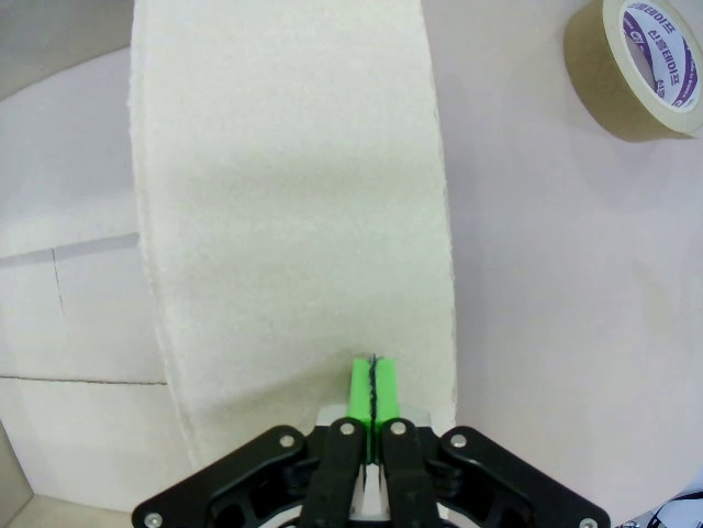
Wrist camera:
Prompt: Can you tell if the point at <32, 405> is closer to the camera than the point at <182, 238>? Reply YES or NO.
Response: NO

Prompt: Can you tell if the point at <409, 40> is closer to the camera than the point at <25, 411>? Reply YES or NO.
Response: YES

Prompt: Can you tell if the point at <449, 143> is closer to the camera than the point at <226, 317>? Reply YES or NO.
Response: NO

Prompt: Give me the range from the camera to the point at <575, 370>. I need it in centimetres. Leave out the unit.
Response: 24.5

Prompt: If you measured straight from the point at <25, 411> to the point at <575, 370> with a ruler, what would you get? I need it in centimetres. Leave out the unit.
Response: 43.1

Prompt: The point at <226, 317> to the point at <32, 405>, how far? I need it in centimetres. Leave out the unit.
Response: 25.5

